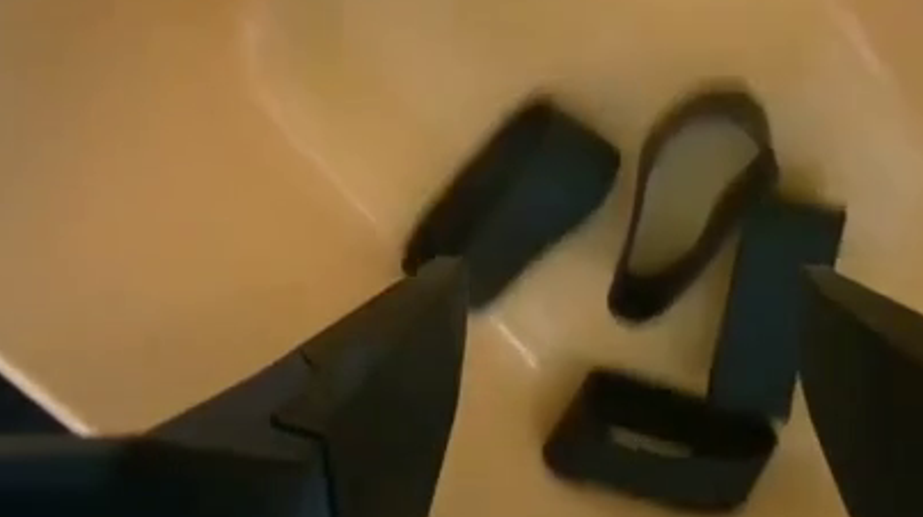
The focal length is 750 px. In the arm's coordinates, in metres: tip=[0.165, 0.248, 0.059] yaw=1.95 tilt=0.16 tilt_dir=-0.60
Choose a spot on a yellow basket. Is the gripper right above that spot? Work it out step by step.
Yellow basket: pixel (60, 204)
Spot straight below the gripper: (654, 125)
Error right in the picture ≈ -0.098 m
Error up in the picture ≈ 0.003 m
Picture right, in the arm's axes = (cos(yaw), sin(yaw)) = (cos(1.95), sin(1.95)) = (-0.370, 0.929)
Picture up, in the arm's axes = (-sin(yaw), cos(yaw)) = (-0.929, -0.370)
Move = error right · picture right + error up · picture up = -0.098 · (-0.370, 0.929) + 0.003 · (-0.929, -0.370) = (0.033, -0.092) m
Goal = tip + move = (0.165, 0.248) + (0.033, -0.092) = (0.198, 0.156) m
Length of the move = √(0.033² + (-0.092)²) = 0.098 m
Lined up (within 0.02 m)? 0.098 ≥ 0.02, so no
